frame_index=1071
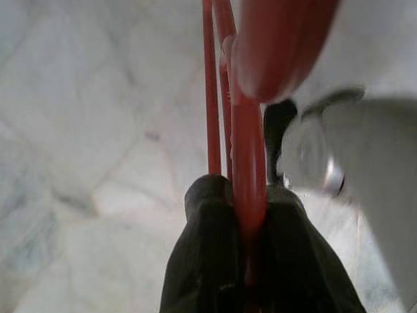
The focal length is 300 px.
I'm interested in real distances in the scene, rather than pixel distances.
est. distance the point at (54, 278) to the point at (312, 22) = 81.1cm.
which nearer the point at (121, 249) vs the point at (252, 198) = The point at (252, 198).
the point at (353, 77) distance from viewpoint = 56.9cm.
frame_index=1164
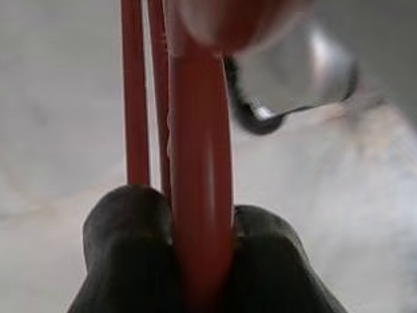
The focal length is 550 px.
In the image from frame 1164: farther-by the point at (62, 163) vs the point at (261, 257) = 55.3cm.
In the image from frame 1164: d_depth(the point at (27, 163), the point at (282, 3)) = 54.3cm.
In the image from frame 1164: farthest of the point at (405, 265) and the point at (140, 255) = The point at (405, 265).
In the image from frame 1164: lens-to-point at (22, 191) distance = 63.2cm.
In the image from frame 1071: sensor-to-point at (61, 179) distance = 65.8cm.
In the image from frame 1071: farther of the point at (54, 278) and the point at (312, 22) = The point at (54, 278).
